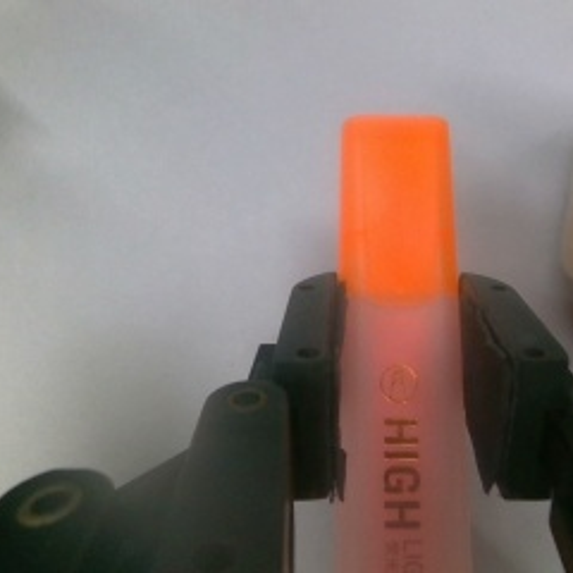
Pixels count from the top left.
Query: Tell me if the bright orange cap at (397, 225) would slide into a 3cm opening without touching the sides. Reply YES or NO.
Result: YES.
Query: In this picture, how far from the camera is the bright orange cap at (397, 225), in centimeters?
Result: 8.5cm.
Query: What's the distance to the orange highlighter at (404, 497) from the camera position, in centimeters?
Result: 7.4cm.
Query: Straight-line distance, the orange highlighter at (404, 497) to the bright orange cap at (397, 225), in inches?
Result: 1.6in.
